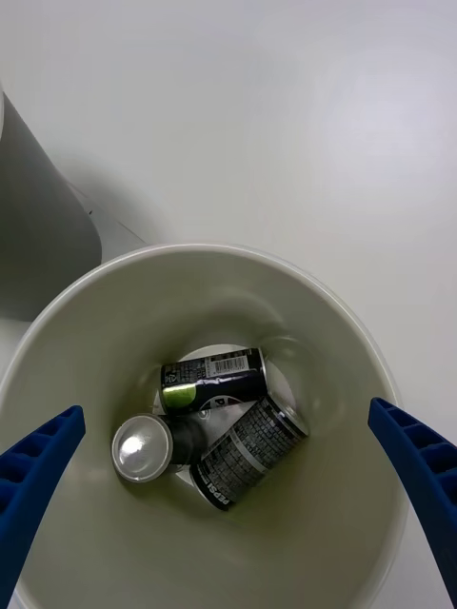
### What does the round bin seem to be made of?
The bin seems to be made of smooth plastic.

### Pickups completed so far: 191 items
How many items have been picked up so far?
191 items

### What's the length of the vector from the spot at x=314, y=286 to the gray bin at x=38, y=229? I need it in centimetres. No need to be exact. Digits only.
23

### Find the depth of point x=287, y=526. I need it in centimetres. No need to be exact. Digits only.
25

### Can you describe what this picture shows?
Looking down between two blue gripper fingers, the picture shows a round, pale bin holding a few dark drink cans, with a grey object to the upper left on a pale, smooth surface.

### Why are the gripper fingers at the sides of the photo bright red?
They aren't red; the gripper fingers are blue.

